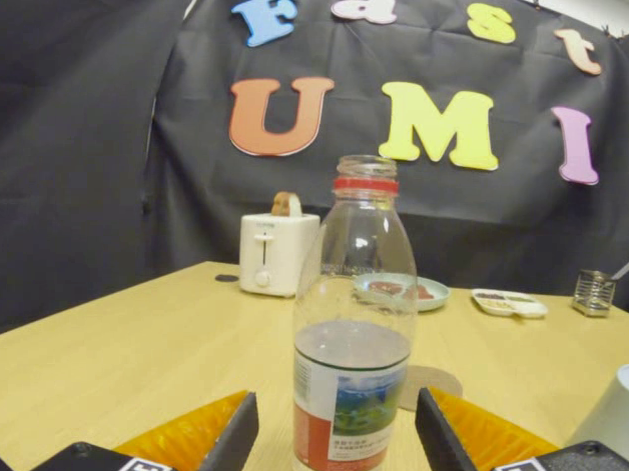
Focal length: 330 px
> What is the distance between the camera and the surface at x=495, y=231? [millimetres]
821
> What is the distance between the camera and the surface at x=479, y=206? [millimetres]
828
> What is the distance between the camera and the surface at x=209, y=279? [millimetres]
664
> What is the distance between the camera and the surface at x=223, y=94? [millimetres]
935
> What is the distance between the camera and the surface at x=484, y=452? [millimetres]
75
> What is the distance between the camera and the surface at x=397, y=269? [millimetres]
135
